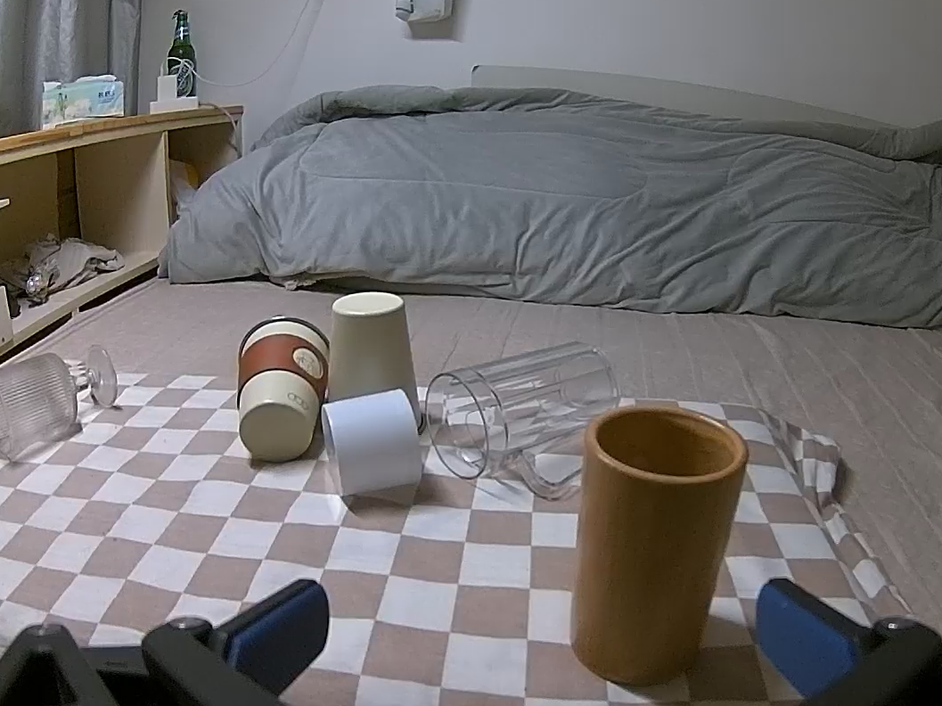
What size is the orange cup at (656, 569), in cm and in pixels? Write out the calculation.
True span ≈ 13.6 cm
Endpoints: (648, 687), (669, 405)
Span in pixels = √((669 − 648)² + (687 − 405)²) = 283 px
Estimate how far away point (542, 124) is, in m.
1.234
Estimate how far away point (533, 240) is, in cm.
109.5
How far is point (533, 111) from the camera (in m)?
1.265
